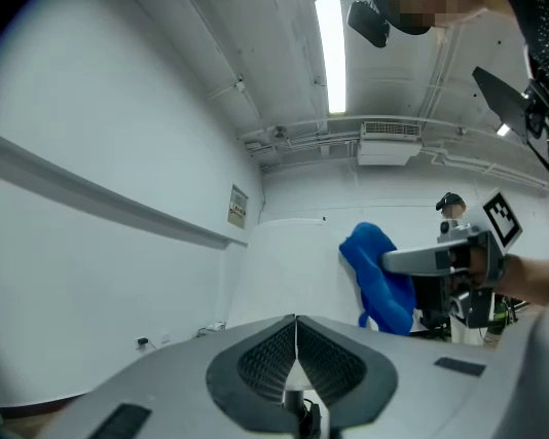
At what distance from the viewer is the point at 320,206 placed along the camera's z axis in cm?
255.6

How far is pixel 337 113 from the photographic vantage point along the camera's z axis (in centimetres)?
197.6

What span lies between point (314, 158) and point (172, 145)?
2.310m

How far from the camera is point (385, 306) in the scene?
112 mm

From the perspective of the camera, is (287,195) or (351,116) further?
(287,195)

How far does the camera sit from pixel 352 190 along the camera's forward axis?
2445mm

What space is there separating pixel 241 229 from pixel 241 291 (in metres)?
2.185

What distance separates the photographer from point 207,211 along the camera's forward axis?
169.5 centimetres

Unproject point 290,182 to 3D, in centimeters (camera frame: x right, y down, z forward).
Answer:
(28.8, -69.6, 288.3)

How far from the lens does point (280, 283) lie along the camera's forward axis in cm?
14.5

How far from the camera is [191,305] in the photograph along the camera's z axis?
1442 millimetres

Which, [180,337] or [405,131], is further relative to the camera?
[405,131]

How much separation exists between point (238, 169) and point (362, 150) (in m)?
1.921

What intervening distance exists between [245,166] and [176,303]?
7.022ft

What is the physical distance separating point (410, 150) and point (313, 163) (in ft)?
5.571

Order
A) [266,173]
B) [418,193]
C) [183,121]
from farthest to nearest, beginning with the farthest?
[266,173] > [418,193] > [183,121]

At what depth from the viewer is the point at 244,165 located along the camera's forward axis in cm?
249.8

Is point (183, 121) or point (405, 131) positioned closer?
point (183, 121)

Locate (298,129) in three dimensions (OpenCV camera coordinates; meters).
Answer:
(0.363, -1.497, 2.387)

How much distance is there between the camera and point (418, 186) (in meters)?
2.044

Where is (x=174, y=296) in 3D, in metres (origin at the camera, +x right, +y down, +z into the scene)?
(-0.990, 0.712, 1.283)

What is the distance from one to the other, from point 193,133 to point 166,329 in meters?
1.971

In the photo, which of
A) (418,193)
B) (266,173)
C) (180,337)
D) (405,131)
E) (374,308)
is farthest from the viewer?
(266,173)
